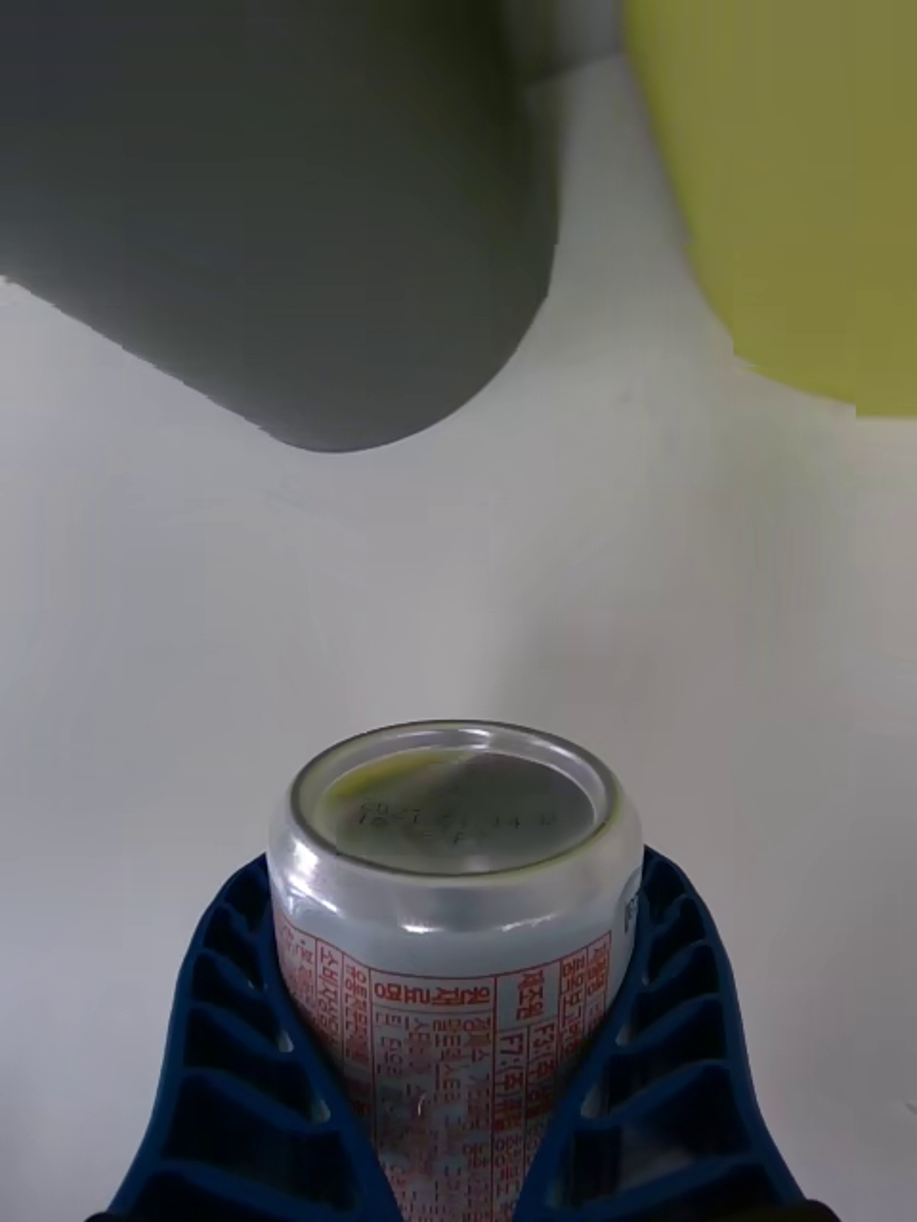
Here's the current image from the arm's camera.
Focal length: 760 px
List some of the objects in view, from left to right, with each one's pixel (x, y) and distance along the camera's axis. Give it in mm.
1. dark gray container: [333, 222]; 190 mm
2. yellow container: [786, 128]; 142 mm

